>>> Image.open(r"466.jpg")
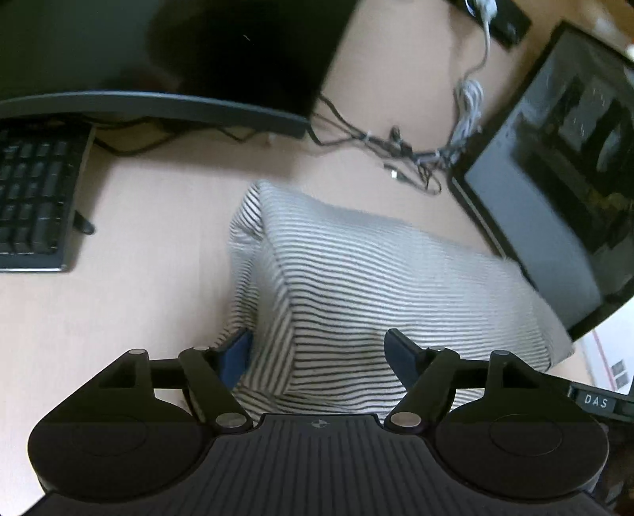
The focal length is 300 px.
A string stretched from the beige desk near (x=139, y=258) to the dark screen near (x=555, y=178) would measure 48.5 centimeters.
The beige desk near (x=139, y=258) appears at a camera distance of 19.8 centimeters.
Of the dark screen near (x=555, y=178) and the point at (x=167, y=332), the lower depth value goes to the point at (x=167, y=332).
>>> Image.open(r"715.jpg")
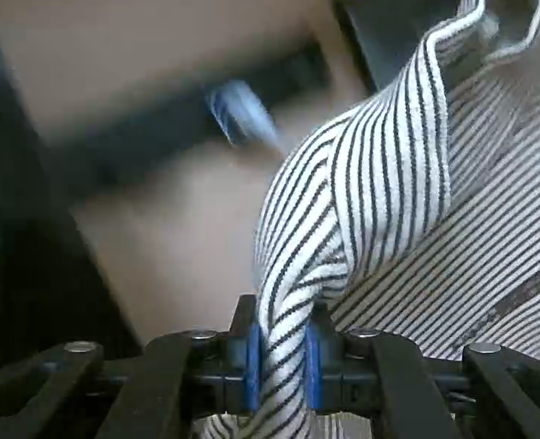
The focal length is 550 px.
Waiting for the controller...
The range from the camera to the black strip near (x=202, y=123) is 53.5 centimeters.
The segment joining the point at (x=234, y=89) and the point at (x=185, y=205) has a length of 12.5 centimeters.
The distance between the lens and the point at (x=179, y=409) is 7.8 centimeters.
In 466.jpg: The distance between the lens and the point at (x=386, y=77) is 38.3 centimeters.
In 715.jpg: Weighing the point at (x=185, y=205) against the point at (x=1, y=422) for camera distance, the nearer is the point at (x=1, y=422).
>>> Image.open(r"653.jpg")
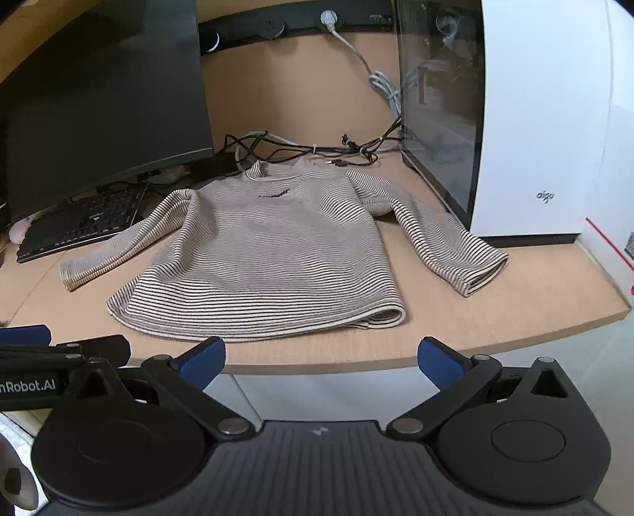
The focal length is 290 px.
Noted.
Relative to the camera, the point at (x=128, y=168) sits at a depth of 44.1 centimeters.
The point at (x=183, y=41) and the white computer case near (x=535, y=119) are 50.1 centimeters apart.
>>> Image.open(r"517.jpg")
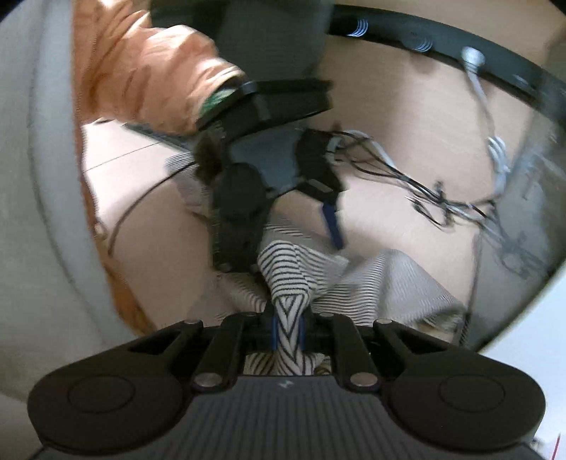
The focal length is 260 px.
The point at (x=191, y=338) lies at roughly 7.5 centimeters from the camera.
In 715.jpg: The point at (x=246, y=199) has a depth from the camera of 59.0 centimeters.
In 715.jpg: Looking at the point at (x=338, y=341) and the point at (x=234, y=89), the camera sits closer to the point at (x=338, y=341).
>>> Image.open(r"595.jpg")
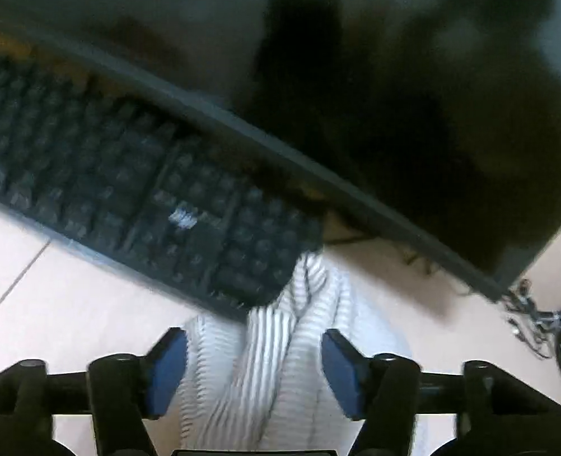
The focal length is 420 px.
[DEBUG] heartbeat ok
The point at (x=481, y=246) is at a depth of 33.4 centimeters.
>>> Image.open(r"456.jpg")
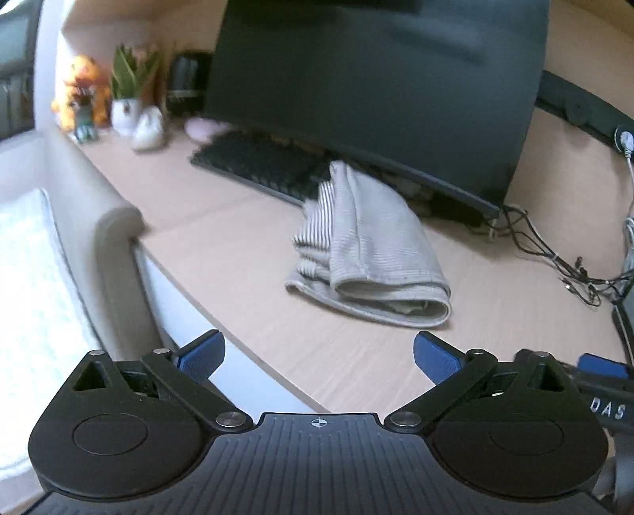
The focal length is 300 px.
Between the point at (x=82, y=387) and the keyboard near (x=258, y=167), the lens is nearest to the point at (x=82, y=387).
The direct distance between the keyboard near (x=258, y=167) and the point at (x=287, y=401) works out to 42.1 centimeters.
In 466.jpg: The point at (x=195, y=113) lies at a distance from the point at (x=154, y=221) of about 9.5 centimeters.
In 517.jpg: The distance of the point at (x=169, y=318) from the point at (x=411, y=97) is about 55.5 centimeters.
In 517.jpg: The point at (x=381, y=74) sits 44.6 centimeters from the camera.
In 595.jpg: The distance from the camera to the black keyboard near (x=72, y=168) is 28.0 centimeters.
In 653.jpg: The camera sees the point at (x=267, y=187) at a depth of 47.8 centimeters.
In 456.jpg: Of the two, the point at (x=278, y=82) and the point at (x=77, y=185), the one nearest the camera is the point at (x=77, y=185).
